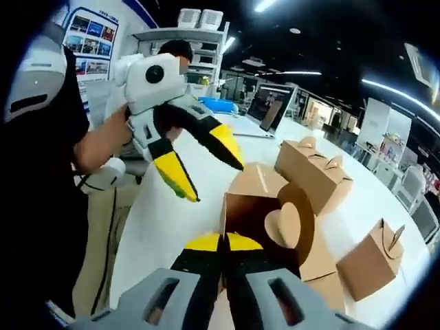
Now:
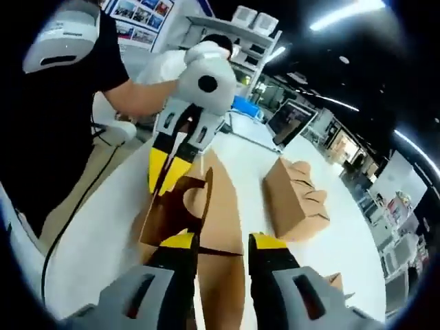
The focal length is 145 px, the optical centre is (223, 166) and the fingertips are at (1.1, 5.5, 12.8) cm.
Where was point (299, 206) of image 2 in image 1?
[327, 177]
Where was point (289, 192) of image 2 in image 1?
[312, 168]
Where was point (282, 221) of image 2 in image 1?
[314, 196]
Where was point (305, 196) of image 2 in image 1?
[327, 166]
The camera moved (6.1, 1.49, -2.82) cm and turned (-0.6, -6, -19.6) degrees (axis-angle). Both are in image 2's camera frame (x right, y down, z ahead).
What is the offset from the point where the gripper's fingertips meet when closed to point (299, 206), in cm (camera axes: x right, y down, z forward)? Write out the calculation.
In image 1: (327, 177)
Lens distortion: too large to triangulate
Estimated depth ≈ 22.7 cm
Right of the camera ≈ 13.6 cm
Down from the camera ≈ 7.2 cm
Offset = (right, down, depth) - fingertips = (13.6, 7.2, 22.7) - (1.1, 5.5, 12.8) = (12.5, 1.7, 9.9) cm
Would the fingertips close on that exact spot? no
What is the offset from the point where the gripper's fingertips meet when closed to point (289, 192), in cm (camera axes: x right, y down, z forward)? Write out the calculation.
In image 1: (312, 168)
Lens distortion: too large to triangulate
Estimated depth ≈ 26.9 cm
Right of the camera ≈ 13.4 cm
Down from the camera ≈ 5.3 cm
Offset = (right, down, depth) - fingertips = (13.4, 5.3, 26.9) - (1.1, 5.5, 12.8) = (12.3, -0.2, 14.1) cm
Would the fingertips close on that exact spot? no
